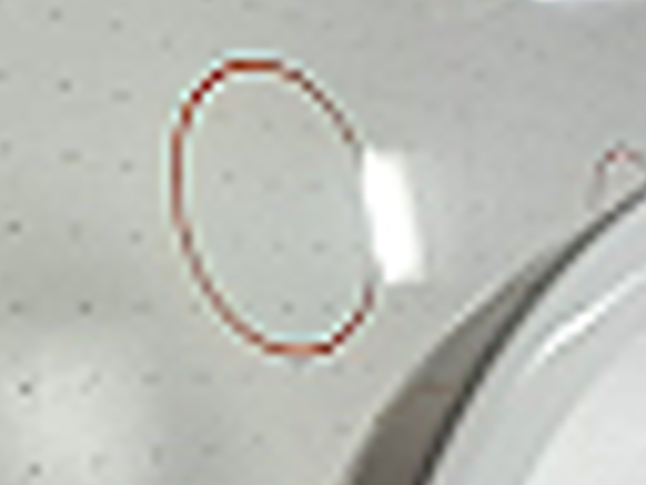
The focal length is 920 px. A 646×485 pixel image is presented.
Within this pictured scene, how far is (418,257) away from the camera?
0.462 m

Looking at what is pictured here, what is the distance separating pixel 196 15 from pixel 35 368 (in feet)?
0.531

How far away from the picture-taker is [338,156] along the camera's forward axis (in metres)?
0.423

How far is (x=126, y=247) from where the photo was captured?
317 mm

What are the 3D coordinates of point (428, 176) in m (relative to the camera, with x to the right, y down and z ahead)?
(0.051, -0.033, 0.482)

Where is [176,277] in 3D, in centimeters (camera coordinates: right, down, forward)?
(-5.4, 1.3, 33.4)

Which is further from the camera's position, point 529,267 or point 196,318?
point 196,318

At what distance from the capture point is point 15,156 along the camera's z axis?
28.7cm

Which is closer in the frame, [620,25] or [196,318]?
[196,318]

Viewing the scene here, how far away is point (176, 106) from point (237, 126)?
0.033 metres

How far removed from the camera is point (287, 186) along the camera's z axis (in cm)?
39.3

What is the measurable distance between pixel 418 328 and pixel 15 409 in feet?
0.749

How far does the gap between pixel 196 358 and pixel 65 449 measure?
0.067 meters

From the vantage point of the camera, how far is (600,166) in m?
0.645

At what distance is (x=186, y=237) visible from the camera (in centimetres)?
34.2

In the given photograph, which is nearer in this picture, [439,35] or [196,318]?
[196,318]

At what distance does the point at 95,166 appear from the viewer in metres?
0.313
